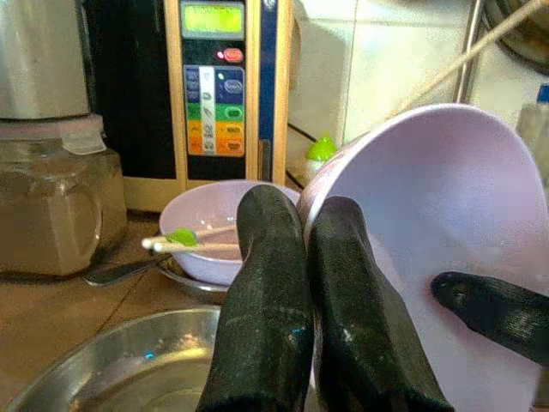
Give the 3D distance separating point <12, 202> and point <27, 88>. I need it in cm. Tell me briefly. Around 9.6 cm, point to point.
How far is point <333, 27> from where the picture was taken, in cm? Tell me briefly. 52.1 cm.
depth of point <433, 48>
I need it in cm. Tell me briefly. Around 52.7 cm.
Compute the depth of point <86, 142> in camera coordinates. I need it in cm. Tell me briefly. I'd say 31.1 cm.
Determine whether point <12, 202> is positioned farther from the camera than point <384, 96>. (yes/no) no
